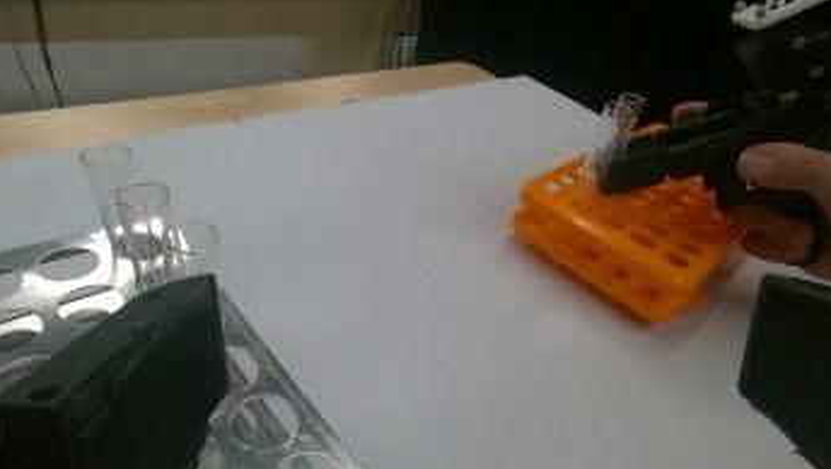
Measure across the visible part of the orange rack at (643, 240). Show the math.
True span ≈ 12.5 cm
Opposite edges: (551, 170), (709, 273)
Apparent span = √((709 - 551)² + (273 - 170)²) = 189 px
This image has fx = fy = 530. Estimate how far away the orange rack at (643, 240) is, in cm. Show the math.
Distance from the camera = focal length × true span / apparent span = 530 × 12.5 / 189 = 35.1 cm
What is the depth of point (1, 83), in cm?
127.3
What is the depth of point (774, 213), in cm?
32.5
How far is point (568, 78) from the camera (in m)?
1.325
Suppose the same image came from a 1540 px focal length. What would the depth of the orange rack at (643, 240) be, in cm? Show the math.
Distance from the camera = focal length × true span / apparent span = 1540 × 12.5 / 189 = 101.9 cm
